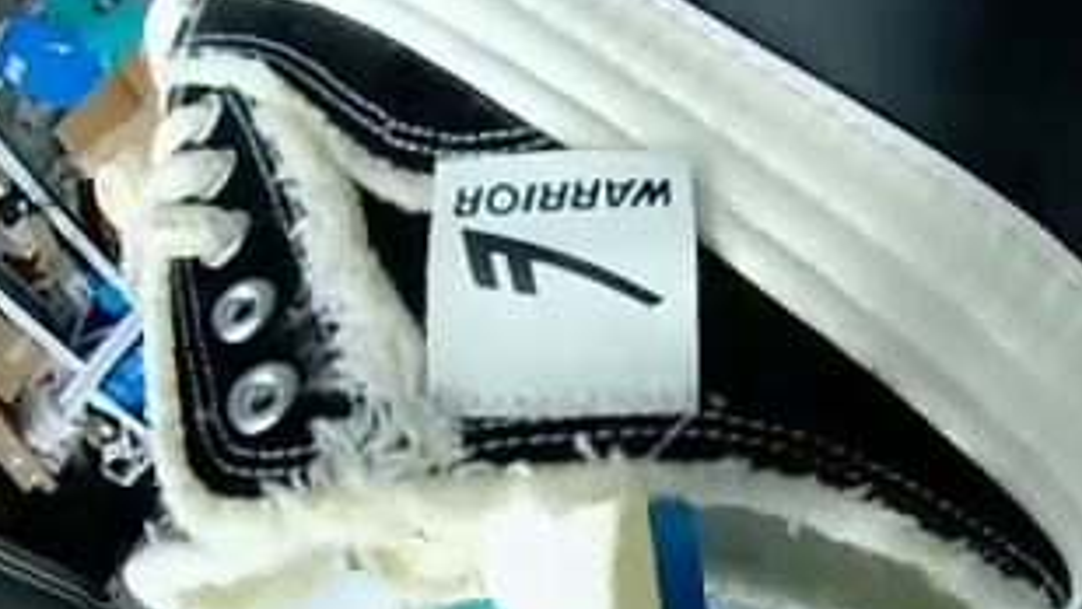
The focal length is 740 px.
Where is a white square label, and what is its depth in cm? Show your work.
Pixel: (565, 257)
Endpoints: (428, 283), (695, 283)
Size in the image = 695 - 428 = 267 px
Physical size: about 3.5 cm
Depth = focal length * physical size / size in the image = 740 * 3.5 / 267 = 9.7 cm
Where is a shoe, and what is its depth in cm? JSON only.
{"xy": [908, 439], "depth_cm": 8.8}
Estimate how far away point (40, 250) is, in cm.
208.4
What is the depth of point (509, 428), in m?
0.09
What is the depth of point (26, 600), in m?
2.53
